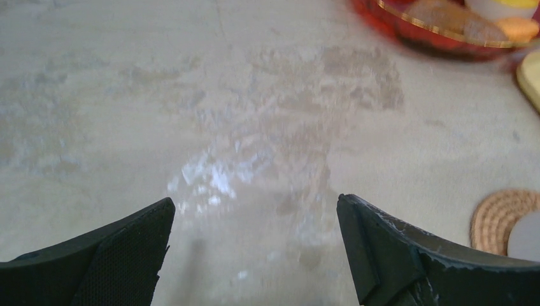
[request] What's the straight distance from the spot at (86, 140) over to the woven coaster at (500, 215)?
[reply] 310 mm
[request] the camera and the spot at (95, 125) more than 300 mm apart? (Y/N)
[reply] N
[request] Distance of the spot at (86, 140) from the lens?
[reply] 207 mm
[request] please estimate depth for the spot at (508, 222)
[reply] 190 mm
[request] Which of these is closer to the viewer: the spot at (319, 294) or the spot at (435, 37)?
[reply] the spot at (319, 294)
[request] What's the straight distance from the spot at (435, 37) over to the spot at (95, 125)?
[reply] 300 mm
